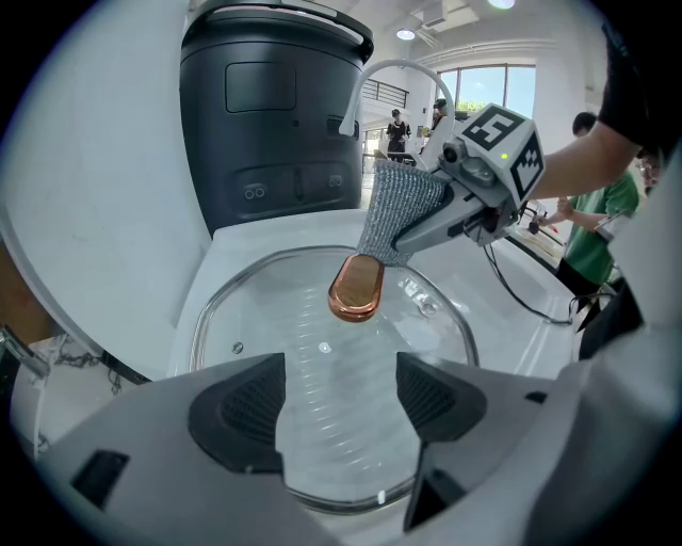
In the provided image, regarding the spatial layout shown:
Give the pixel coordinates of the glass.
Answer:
(266, 315)

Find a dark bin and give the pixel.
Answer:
[271, 108]

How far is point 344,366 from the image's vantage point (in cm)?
16.4

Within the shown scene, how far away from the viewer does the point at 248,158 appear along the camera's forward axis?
294 mm

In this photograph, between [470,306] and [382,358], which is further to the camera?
[470,306]

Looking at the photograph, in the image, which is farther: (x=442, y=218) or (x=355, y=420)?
(x=442, y=218)

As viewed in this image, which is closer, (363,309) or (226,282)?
(363,309)

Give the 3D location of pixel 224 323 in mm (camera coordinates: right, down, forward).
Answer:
(-136, 59, 153)

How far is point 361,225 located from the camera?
36.3 cm

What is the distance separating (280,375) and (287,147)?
1.496 feet

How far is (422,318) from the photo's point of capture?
0.215m

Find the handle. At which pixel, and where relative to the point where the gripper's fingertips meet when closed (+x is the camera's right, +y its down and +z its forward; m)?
[355,287], offset (0.001, -0.042, 0.009)

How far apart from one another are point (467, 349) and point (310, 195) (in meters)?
0.497

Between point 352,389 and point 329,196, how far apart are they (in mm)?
497

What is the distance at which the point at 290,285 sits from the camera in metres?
0.232

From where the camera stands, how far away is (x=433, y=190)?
0.145m

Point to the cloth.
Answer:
[396, 208]

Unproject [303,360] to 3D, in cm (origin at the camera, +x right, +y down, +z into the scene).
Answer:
(-4.6, 10.0, 16.3)

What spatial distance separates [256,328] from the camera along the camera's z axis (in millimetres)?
169

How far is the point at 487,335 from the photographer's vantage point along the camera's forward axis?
229 mm

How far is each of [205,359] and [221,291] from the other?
9.1 cm
